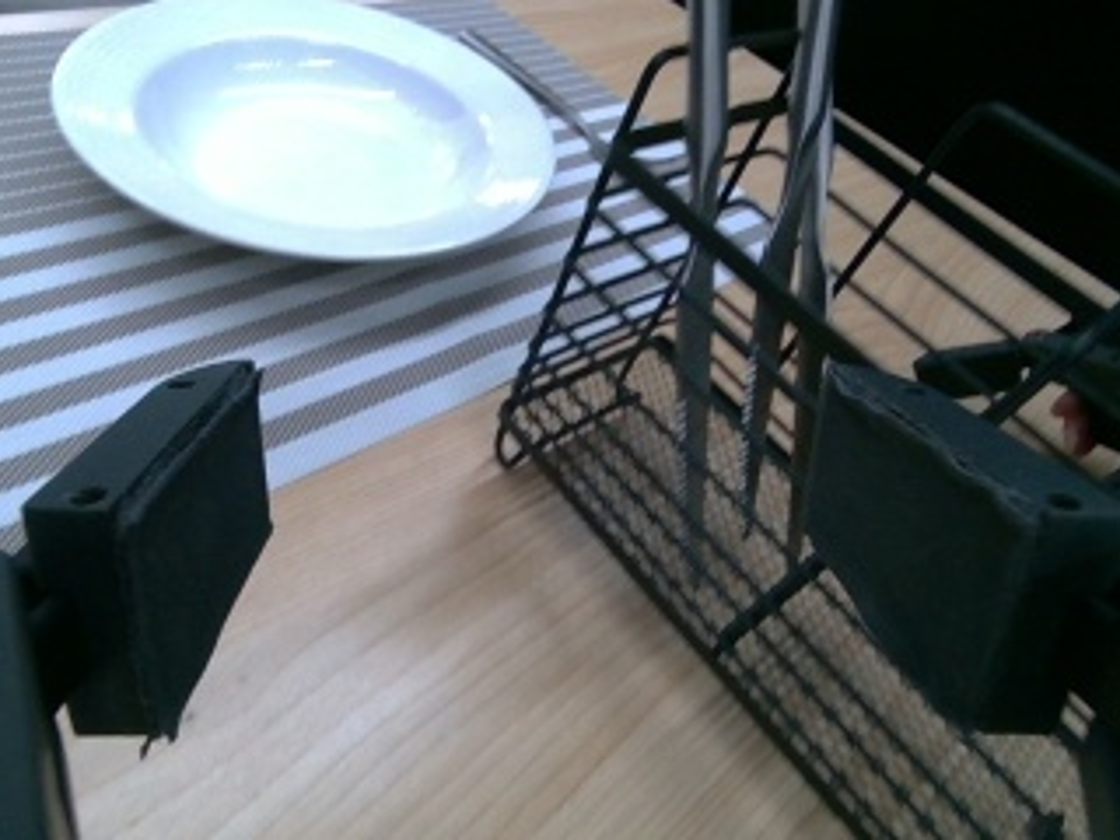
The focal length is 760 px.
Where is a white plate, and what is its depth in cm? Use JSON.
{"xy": [313, 131], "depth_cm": 36.3}
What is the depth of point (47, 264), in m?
0.282
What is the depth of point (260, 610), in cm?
21.6
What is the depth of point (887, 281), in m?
0.408
